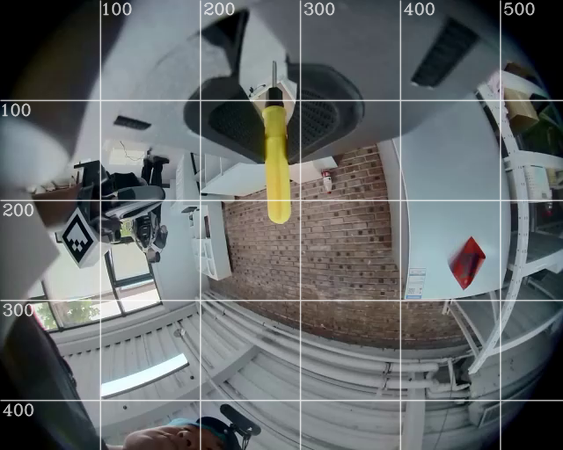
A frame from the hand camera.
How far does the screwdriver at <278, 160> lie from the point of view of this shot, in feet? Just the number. 0.3
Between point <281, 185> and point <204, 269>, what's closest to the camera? point <281, 185>
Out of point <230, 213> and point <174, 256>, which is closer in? point <230, 213>
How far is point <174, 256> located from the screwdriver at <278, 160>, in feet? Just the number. 10.9
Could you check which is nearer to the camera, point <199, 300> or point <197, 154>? point <197, 154>
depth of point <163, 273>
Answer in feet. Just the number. 7.2
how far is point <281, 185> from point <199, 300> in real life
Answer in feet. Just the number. 10.9
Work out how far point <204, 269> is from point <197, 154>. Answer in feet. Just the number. 6.5
